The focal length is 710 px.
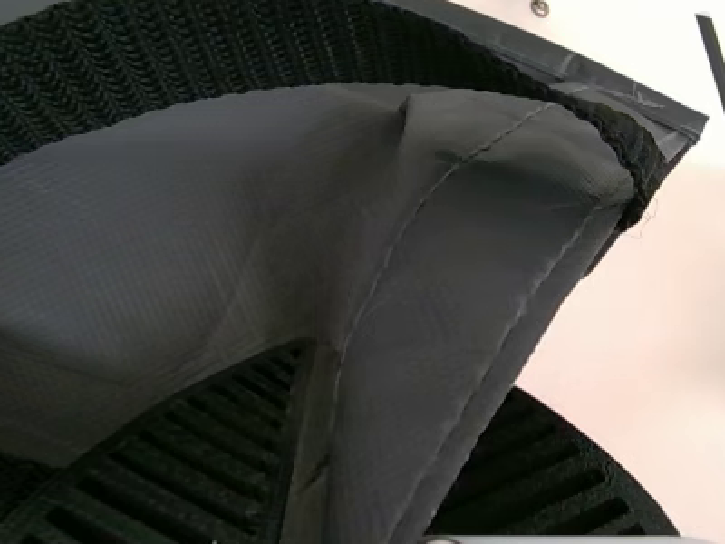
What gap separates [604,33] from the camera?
50.4cm

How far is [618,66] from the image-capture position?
19.65 inches

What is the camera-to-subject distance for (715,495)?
1.375 ft

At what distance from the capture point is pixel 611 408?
1.344ft

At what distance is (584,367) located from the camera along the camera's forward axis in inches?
16.20

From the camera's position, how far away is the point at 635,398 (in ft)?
1.372

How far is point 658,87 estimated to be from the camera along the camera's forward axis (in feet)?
1.668

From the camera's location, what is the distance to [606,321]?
0.427 meters

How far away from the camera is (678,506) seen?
0.407 m
